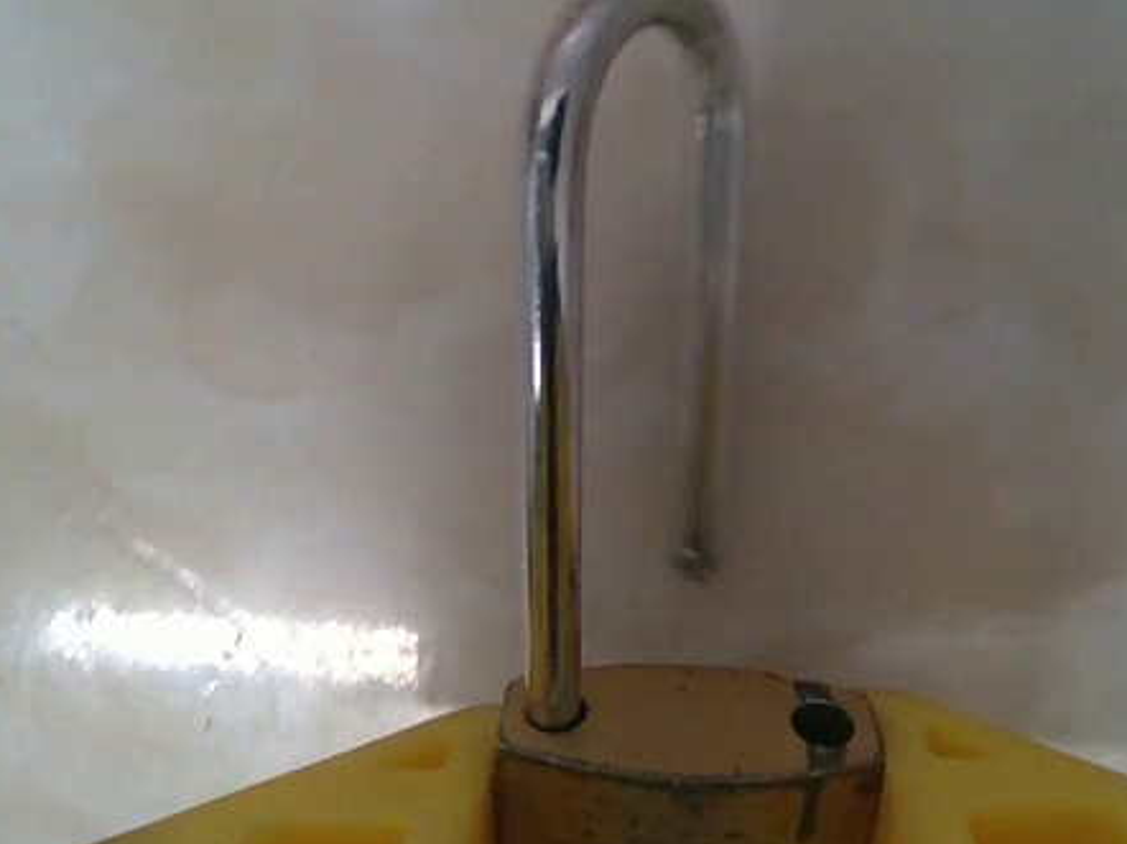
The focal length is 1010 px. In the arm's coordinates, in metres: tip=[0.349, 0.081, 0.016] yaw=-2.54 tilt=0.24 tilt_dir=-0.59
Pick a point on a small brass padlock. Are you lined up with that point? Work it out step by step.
Small brass padlock: at (669, 786)
Spot straight below the gripper: (670, 754)
Offset right in the image ≈ 0.001 m
Offset up in the image ≈ 0.009 m (as if seen from straight overhead; perspective puts the point's pixel below the landing spot)
Image right, in the arm's axes = (cos(yaw), sin(yaw)) = (cos(-2.54), sin(-2.54)) = (-0.824, -0.566)
Image up, in the arm's axes = (-sin(yaw), cos(yaw)) = (0.566, -0.824)
Move = offset right · image right + offset up · image up = 0.001 · (-0.824, -0.566) + 0.009 · (0.566, -0.824) = (0.004, -0.008) m
Goal = tip + move = (0.349, 0.081) + (0.004, -0.008) = (0.353, 0.073) m
Length of the move = √(0.004² + (-0.008)²) = 0.009 m
Lined up (within 0.02 m)? 0.009 < 0.02, so yes
